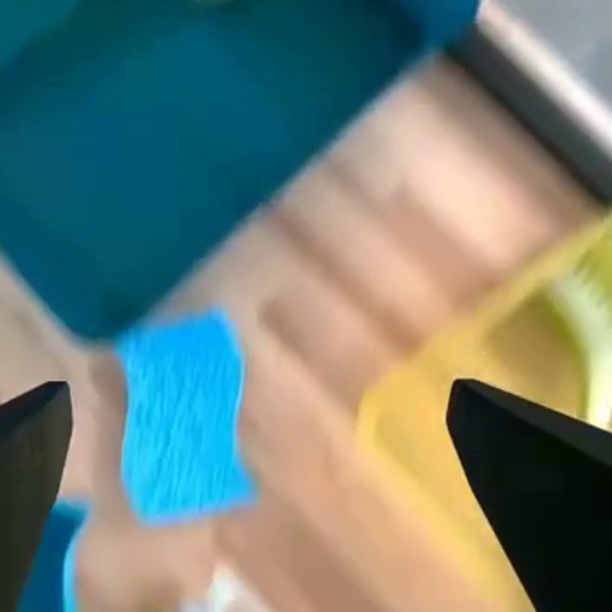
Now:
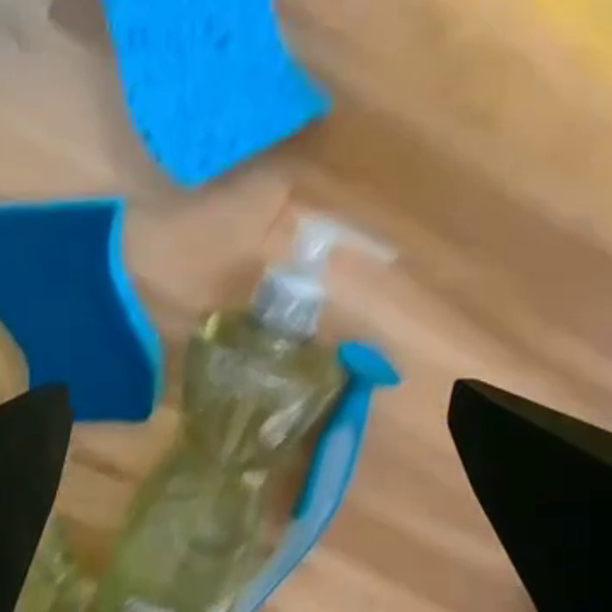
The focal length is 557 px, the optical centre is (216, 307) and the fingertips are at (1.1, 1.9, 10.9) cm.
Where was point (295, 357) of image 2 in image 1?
out of view
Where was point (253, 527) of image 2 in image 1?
out of view
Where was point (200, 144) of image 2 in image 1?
[164, 496]
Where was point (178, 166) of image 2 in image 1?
[144, 505]
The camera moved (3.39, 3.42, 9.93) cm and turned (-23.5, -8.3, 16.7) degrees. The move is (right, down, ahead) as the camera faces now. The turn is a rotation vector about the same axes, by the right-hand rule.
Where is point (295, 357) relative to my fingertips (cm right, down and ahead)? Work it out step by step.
Match in image 1: out of view, so can't triangulate
Estimated depth ≈ 21.2 cm
Right of the camera = (x − centre x) × depth / focal length = (295 − 216) × 21.2 / 557 = 3.0 cm
Down from the camera = (y − centre y) × depth / focal length = (357 − 307) × 21.2 / 557 = 1.9 cm
From the fingertips = (right, down, depth) − fingertips = (3.0, 1.9, 21.2) − (1.1, 1.9, 10.9) = (1.9, 0.0, 10.3) cm
Between the fingers? no
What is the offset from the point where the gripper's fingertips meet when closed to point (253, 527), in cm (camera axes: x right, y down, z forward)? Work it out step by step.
Match in image 1: out of view, so can't triangulate
Estimated depth ≈ 23.6 cm
Right of the camera = (x − centre x) × depth / focal length = (253 − 216) × 23.6 / 557 = 1.6 cm
Down from the camera = (y − centre y) × depth / focal length = (527 − 307) × 23.6 / 557 = 9.3 cm
From the fingertips = (right, down, depth) − fingertips = (1.6, 9.3, 23.6) − (1.1, 1.9, 10.9) = (0.5, 7.4, 12.7) cm
Between the fingers? no
